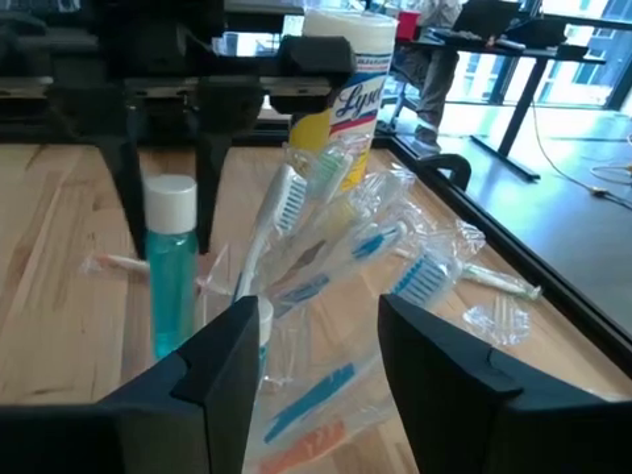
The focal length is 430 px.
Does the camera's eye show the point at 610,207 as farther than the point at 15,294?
Yes

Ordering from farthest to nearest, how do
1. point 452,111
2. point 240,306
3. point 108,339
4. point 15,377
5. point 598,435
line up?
point 452,111 > point 108,339 > point 15,377 > point 240,306 > point 598,435

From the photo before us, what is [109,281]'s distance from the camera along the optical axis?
1.210ft

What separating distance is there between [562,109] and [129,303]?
5.22 meters

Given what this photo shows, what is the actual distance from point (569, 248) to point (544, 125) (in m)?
2.17

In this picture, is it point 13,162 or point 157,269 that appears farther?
point 13,162

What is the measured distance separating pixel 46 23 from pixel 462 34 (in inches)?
86.47

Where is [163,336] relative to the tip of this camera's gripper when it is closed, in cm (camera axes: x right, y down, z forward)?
(-7.7, 3.0, 9.4)

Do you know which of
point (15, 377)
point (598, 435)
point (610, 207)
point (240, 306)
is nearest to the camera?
point (598, 435)

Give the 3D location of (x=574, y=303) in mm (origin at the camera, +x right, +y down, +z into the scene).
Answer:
(246, 64, 425)

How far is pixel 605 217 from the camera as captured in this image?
2717 mm

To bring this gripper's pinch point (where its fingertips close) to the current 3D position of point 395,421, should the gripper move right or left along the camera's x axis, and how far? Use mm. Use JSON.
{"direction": "right", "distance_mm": 53}

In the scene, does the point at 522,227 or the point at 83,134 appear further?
the point at 522,227

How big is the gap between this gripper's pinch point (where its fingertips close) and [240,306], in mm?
24

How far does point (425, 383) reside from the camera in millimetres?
80

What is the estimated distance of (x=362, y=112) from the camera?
503 millimetres

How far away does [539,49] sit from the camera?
8.527 feet

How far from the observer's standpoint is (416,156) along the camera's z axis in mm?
687

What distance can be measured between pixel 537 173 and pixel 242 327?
137.10 inches

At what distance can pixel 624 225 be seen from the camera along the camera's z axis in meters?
2.67

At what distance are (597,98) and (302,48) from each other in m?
5.37

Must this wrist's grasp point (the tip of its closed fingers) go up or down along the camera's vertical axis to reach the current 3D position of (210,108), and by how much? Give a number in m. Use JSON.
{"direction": "up", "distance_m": 0.076}

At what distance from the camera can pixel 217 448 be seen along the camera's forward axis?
0.211ft

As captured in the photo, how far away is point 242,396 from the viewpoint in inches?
3.23

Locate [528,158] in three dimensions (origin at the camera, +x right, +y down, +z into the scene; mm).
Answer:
(1598, -593, 3339)

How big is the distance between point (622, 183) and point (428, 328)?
3.79 metres

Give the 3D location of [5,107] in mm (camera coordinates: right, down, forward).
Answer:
(-145, -61, 188)
